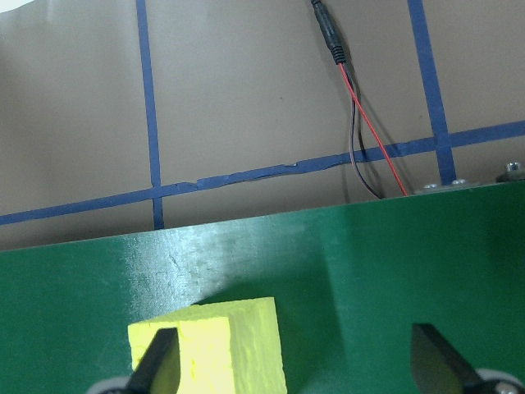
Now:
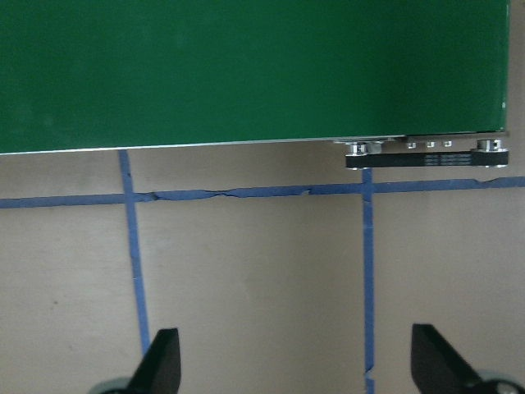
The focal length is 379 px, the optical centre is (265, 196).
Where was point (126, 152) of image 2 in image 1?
out of view
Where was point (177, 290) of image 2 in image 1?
out of view
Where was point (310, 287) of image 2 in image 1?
out of view
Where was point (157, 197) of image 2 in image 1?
out of view
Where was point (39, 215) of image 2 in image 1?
out of view
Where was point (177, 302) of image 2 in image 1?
out of view
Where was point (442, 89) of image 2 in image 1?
out of view
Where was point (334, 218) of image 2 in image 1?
out of view
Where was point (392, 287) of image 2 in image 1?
out of view
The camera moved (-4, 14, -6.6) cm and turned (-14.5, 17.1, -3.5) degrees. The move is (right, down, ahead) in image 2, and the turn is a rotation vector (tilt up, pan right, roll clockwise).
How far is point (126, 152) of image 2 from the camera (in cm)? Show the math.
Match in image 1: out of view, so can't triangulate
Estimated depth: about 38.4 cm
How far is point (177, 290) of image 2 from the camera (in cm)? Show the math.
Match in image 1: out of view, so can't triangulate
Estimated depth: about 40.5 cm
